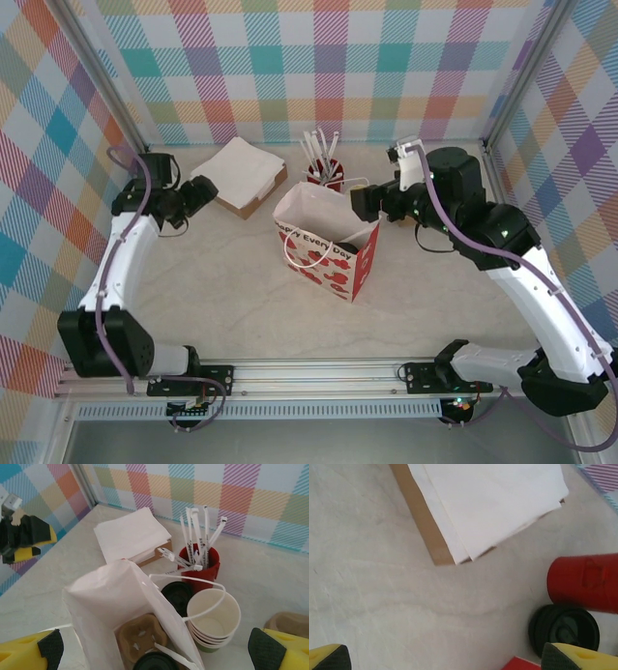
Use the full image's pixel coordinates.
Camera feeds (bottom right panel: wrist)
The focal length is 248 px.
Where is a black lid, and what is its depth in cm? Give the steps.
Location: (564, 629)
Edge pixels: (527, 633), (597, 624)
Size in pixels = √((597 - 527)² + (633 - 624)²) = 71 px
Real size ≈ 10.2 cm
Distance from the camera = focal length · real size / size in pixels = 248 · 10.2 / 71 = 35.6 cm
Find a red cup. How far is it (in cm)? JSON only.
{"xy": [590, 582], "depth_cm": 34.7}
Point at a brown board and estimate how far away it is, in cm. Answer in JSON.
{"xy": [411, 493], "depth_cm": 27.4}
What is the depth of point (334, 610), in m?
0.261
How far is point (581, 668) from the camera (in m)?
0.069
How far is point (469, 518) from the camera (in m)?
0.271
